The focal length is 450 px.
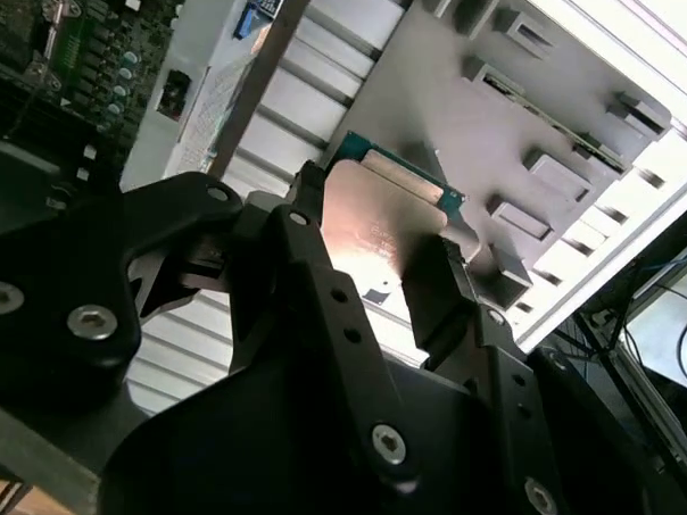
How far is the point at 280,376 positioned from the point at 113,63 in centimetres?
32.3

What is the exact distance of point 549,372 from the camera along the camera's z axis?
4.18 inches

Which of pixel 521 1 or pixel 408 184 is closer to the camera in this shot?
pixel 408 184

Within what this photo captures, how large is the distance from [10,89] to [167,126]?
0.226 metres

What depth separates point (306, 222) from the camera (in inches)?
4.51

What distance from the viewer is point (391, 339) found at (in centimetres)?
47.7

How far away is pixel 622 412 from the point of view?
5.711 ft

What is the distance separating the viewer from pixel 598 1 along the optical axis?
0.307 metres

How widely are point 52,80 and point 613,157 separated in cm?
41.5

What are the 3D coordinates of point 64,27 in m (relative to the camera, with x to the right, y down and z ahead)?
(-0.190, -0.156, 0.301)

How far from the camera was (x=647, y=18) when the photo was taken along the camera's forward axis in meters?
0.313

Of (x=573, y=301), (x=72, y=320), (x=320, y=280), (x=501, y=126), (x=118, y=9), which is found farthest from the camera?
(x=573, y=301)

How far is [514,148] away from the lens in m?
0.358

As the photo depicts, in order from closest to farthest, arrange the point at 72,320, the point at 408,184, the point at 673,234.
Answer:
the point at 72,320, the point at 408,184, the point at 673,234

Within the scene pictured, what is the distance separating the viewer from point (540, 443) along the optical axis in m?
0.078

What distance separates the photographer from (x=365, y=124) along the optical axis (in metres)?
0.351

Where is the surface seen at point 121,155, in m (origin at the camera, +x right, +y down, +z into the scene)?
(-0.173, -0.080, 0.348)

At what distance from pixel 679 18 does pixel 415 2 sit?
185mm

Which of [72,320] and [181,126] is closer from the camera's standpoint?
[72,320]

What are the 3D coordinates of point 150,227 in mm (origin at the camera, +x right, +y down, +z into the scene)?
(-37, -6, 87)

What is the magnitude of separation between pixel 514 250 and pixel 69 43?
385mm

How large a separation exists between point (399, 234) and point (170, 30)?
0.252 meters

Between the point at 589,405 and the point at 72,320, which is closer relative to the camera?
the point at 72,320
